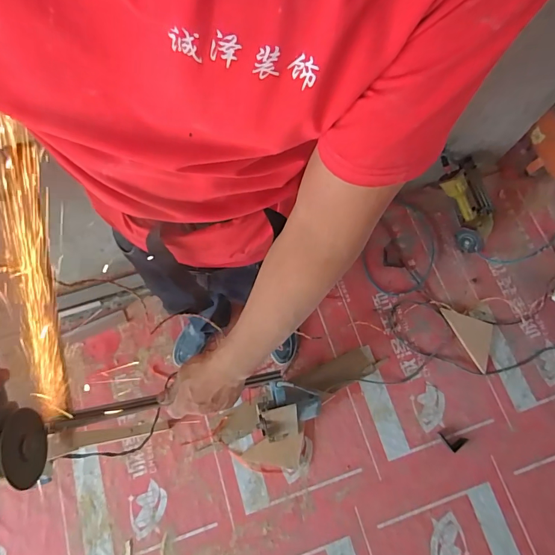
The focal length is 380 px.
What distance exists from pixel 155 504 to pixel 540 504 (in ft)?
4.050

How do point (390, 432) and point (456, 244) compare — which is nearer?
point (390, 432)

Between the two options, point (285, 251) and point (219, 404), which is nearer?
point (285, 251)

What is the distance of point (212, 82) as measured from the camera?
22.6 cm

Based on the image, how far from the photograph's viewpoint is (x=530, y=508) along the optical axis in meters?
1.219

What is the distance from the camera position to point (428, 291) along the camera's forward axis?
1.503 m

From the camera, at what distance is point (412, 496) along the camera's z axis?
1233 mm

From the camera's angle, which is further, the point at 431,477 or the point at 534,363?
the point at 534,363

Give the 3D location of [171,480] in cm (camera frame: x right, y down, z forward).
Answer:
(-34.8, 66.3, 125.4)

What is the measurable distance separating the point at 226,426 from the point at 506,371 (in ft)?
3.372

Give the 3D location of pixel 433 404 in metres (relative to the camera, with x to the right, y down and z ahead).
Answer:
(0.550, 0.450, 1.352)

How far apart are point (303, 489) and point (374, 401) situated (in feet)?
1.243

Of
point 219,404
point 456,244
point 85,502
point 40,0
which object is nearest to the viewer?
point 40,0

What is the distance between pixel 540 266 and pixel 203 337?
4.517 ft

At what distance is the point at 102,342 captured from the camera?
4.554 ft

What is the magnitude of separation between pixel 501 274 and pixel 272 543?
4.273 ft

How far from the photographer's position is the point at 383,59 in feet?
0.678

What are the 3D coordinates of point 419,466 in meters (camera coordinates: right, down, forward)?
(0.471, 0.627, 1.273)

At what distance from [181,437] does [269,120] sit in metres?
1.272

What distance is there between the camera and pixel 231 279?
0.639 meters

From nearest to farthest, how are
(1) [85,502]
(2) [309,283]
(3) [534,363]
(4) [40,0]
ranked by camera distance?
(4) [40,0] → (2) [309,283] → (1) [85,502] → (3) [534,363]

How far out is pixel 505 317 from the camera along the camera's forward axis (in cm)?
146.6

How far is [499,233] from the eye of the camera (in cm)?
158.6
